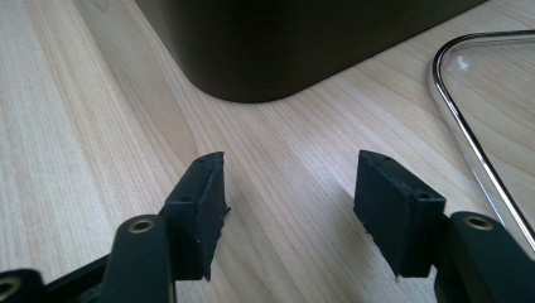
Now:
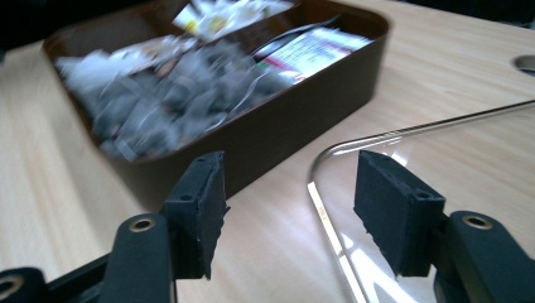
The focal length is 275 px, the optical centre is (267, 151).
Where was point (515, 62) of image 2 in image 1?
out of view
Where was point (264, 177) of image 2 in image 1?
[360, 66]
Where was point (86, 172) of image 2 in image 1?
[111, 30]
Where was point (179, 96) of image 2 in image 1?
out of view
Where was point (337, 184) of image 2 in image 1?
[466, 88]
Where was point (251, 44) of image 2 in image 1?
out of view
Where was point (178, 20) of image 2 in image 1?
out of view
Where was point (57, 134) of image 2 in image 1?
out of view
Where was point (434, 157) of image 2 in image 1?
out of view
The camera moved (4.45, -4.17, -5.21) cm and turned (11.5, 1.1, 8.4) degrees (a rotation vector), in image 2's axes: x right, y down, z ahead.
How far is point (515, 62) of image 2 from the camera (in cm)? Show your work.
Match in image 1: out of view, so can't triangulate
Estimated depth ≈ 28.8 cm
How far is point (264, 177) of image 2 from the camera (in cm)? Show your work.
Match in image 1: (360, 66)
Lens distortion: small
Without the rotation = (360, 66) rotated by (-11.5, -1.1, -8.4) degrees = (341, 112)
Parallax in x = 341 - 264 = 77 px
Pixels from centre = 341 - 267 = 74 px
Depth = (focal length · move right - pixels from centre · move ahead) / parallax = (275 · 4.45 - 74 · (-5.21)) / 77 = (1223.75 - (-385.54)) / 77 = 1609.29 / 77 = 20.9 cm
